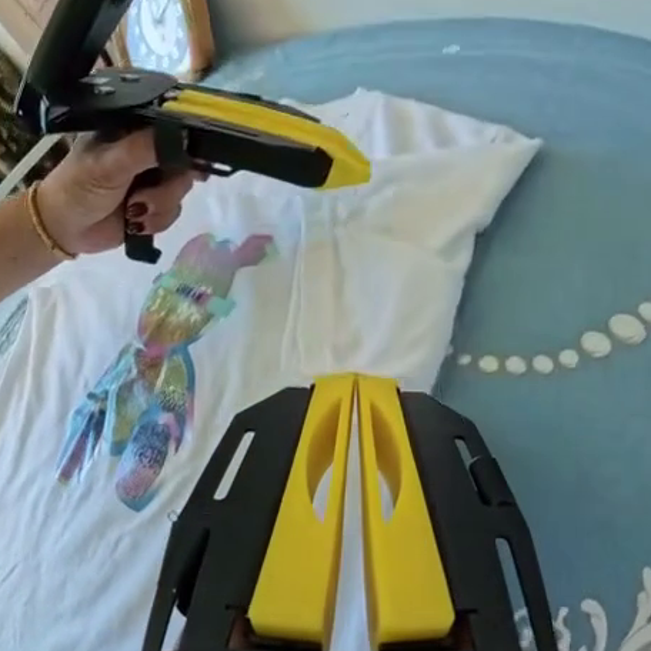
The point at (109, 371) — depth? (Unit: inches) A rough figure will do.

It's about 13 in away.

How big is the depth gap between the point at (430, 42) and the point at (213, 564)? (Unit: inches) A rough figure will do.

16 in, approximately.

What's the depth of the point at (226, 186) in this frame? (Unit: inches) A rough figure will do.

Around 16 in.

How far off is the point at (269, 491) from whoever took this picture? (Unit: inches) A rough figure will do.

3 in or so.

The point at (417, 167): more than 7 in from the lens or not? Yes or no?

Yes.

